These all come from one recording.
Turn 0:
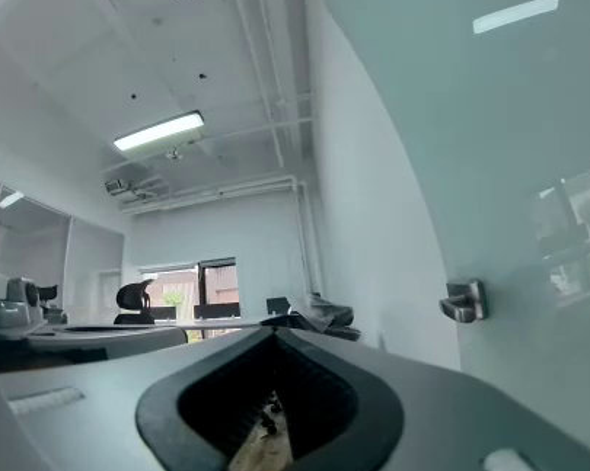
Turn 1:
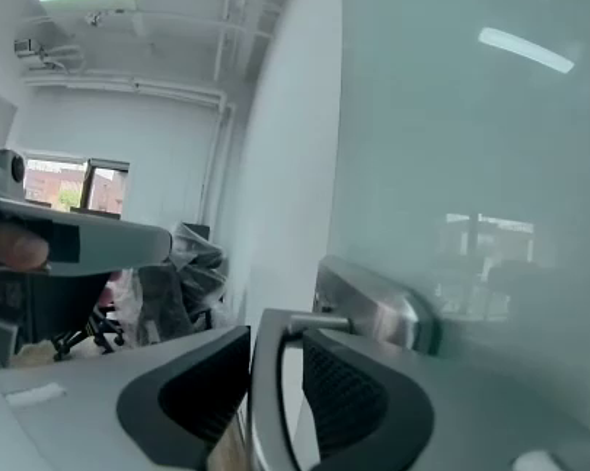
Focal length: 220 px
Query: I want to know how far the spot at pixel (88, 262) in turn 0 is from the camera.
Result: About 277 centimetres.
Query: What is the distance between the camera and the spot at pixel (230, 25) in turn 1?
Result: About 172 centimetres.
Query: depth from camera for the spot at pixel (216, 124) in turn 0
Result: About 321 centimetres.
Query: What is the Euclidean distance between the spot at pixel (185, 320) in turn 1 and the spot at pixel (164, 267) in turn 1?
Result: About 39 centimetres.
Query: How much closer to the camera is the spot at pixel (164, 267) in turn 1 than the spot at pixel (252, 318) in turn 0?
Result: 217 centimetres.
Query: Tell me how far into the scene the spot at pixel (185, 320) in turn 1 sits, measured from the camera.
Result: About 128 centimetres.
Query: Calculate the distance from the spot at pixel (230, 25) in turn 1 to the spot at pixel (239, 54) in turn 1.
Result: About 93 centimetres.
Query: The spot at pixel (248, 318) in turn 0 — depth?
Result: About 333 centimetres.
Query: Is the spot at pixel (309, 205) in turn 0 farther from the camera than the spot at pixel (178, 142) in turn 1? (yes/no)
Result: Yes.
